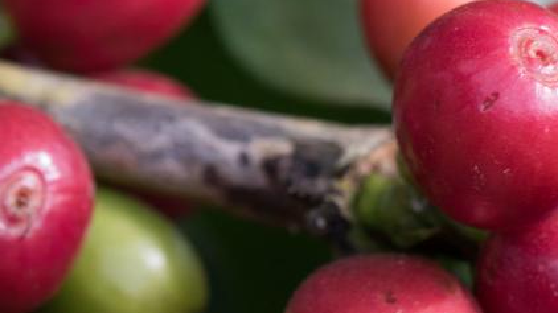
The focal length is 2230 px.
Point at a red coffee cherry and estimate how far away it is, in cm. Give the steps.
Pixel: (500, 114)
Edges: (479, 0), (520, 225)
Size in the image = √((520 - 479)² + (225 - 0)²) = 229 px
Actual size ≈ 1.3 cm
Depth = focal length × actual size / size in the image = 2230 × 1.3 / 229 = 12.7 cm
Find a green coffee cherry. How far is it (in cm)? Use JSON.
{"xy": [126, 283], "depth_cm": 15.4}
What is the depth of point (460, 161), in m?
0.130
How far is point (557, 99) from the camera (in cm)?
12.9
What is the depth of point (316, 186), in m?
0.146
